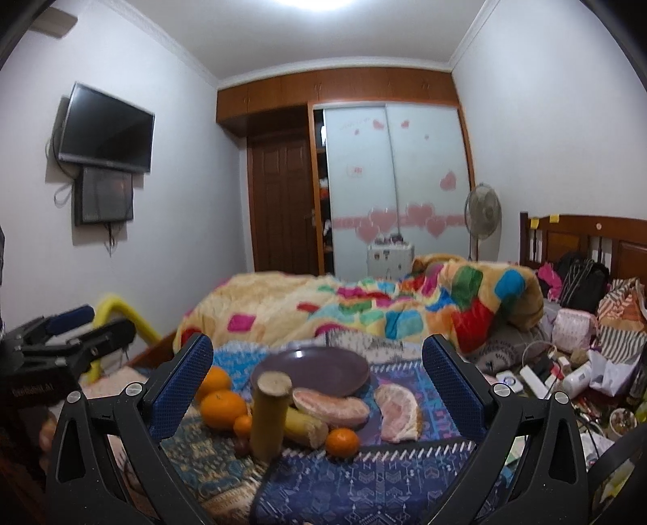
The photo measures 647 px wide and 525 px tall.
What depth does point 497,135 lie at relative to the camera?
1.372m

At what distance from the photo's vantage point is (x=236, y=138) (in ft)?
9.087

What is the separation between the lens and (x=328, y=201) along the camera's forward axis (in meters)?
2.303

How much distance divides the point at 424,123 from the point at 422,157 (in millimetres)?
372

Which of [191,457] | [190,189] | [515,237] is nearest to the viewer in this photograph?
[191,457]

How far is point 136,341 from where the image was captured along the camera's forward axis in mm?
1210

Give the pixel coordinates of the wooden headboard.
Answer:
(586, 238)

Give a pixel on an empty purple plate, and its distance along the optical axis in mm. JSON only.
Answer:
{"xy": [313, 370], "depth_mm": 415}

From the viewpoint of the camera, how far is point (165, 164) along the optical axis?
1.521 m

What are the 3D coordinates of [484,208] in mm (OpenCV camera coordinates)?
(1272, -450, 1539)

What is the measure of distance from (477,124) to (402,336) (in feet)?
7.129

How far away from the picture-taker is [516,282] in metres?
0.532

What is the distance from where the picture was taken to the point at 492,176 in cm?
161.6

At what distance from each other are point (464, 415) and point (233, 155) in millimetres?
3194

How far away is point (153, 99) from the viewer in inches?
48.66

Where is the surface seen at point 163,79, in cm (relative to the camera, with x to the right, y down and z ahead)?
(-120.5, -149.5, 126.6)

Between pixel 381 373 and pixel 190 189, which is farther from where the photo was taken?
pixel 190 189

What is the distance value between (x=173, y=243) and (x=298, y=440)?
6.021 feet

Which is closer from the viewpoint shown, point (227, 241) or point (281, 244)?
point (227, 241)
